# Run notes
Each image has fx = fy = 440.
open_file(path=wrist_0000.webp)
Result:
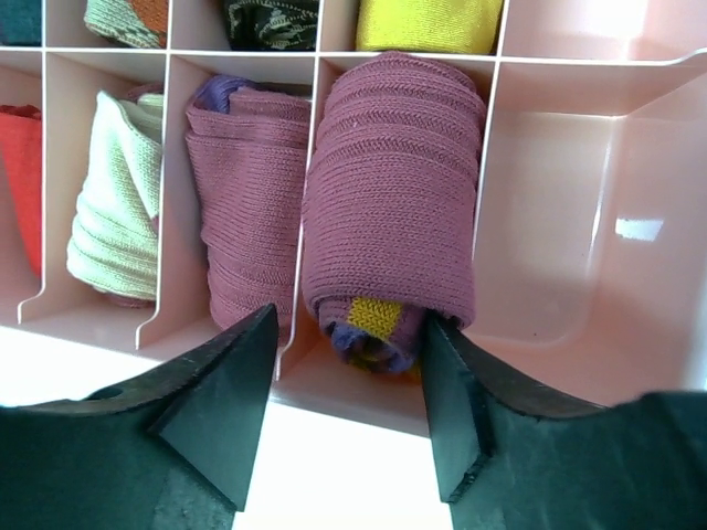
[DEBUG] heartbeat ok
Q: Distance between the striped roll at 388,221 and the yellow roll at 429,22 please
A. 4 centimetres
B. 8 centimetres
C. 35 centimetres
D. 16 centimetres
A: B. 8 centimetres
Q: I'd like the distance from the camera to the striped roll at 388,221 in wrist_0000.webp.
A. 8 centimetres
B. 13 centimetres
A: B. 13 centimetres
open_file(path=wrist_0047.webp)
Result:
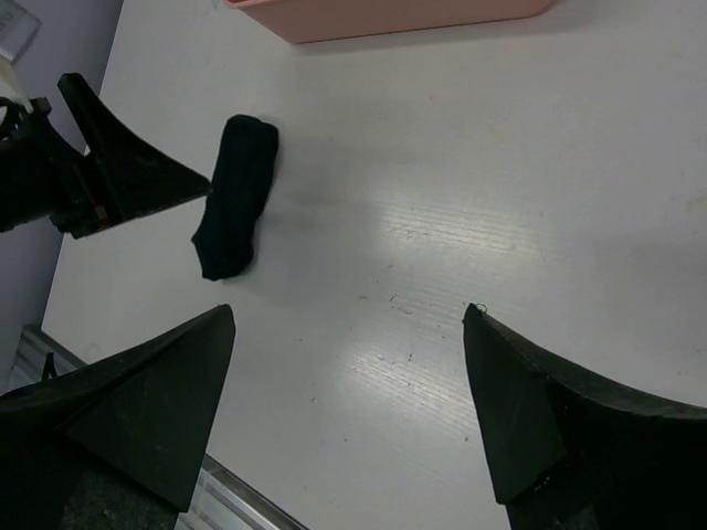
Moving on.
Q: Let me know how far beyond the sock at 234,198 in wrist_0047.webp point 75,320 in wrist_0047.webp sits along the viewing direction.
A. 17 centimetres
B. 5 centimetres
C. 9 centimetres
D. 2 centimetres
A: A. 17 centimetres
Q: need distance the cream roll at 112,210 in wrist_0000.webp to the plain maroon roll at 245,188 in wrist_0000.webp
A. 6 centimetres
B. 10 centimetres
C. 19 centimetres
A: A. 6 centimetres
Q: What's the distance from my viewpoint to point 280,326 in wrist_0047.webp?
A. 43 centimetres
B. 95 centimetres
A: A. 43 centimetres
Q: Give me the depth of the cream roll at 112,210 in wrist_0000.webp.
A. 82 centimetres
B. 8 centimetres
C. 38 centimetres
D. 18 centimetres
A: D. 18 centimetres
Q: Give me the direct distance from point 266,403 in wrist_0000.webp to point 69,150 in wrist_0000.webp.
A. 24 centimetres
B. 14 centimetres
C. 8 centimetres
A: B. 14 centimetres
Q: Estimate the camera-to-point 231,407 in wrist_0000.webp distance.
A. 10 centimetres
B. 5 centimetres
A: A. 10 centimetres
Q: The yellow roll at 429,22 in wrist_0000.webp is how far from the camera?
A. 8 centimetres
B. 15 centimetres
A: B. 15 centimetres
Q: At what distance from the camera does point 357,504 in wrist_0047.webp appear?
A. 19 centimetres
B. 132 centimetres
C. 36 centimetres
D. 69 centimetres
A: C. 36 centimetres
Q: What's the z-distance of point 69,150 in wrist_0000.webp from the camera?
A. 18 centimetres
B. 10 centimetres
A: A. 18 centimetres
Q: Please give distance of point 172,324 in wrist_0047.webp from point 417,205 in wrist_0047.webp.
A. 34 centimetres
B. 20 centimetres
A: A. 34 centimetres
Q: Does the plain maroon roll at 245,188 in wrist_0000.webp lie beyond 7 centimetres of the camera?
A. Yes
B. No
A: A. Yes
